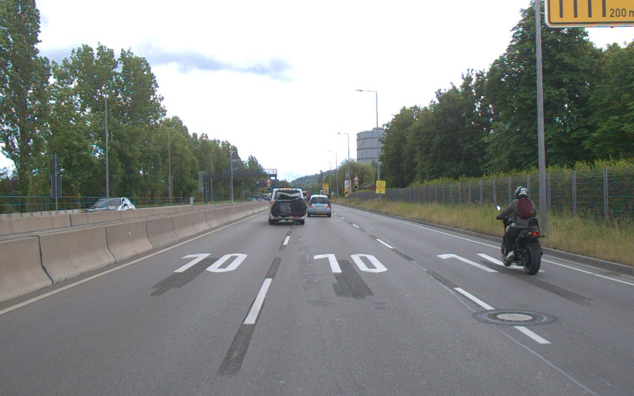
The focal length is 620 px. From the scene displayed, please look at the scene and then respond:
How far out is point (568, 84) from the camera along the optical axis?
3999cm

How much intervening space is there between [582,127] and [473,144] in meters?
25.3

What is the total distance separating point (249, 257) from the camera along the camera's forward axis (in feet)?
50.7

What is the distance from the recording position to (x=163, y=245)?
1877 cm

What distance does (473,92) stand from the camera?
7169 cm

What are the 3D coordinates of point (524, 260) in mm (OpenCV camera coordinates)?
(4070, 1169, 11997)

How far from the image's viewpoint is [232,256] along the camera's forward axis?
1584 centimetres

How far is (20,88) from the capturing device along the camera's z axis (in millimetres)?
51479

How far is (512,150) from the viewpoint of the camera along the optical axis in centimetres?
4063

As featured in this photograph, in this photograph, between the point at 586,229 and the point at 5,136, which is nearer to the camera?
the point at 586,229

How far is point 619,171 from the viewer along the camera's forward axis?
2015 centimetres

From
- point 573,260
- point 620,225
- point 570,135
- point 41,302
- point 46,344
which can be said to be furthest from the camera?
point 570,135

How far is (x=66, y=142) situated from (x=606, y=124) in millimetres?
49604

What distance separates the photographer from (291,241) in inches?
832

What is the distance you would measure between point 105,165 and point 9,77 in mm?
32057

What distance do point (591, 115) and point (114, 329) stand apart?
37.0 meters

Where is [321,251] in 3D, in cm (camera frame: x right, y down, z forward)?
(14, 142, 1739)

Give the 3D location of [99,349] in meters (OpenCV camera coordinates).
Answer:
(-2.16, 1.44, 6.26)

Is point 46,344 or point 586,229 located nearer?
point 46,344

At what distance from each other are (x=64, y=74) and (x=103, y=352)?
7808cm

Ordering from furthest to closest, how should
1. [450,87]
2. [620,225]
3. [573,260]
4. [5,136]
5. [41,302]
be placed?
1. [450,87]
2. [5,136]
3. [620,225]
4. [573,260]
5. [41,302]

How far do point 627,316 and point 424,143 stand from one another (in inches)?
2566

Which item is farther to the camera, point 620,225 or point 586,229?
point 620,225
